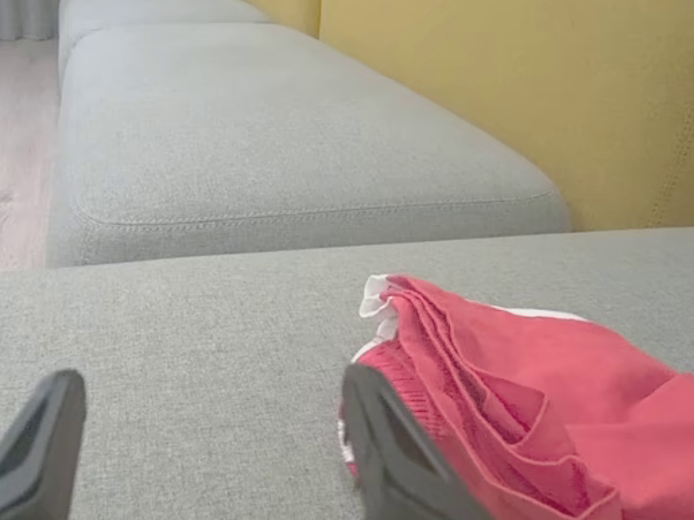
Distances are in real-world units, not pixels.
- distance from pixel x=349, y=169 to pixel x=240, y=480: 49.2 cm
- pixel x=240, y=480 depth value: 27.2 cm
- pixel x=306, y=131 range from camera: 78.7 cm
- pixel x=365, y=399 distance to camera: 9.9 cm
- depth of pixel x=135, y=435: 28.8 cm
- pixel x=200, y=272 distance from viewpoint: 45.8 cm
- pixel x=349, y=169 distance from lens: 72.4 cm
- camera range to pixel x=530, y=353: 28.5 cm
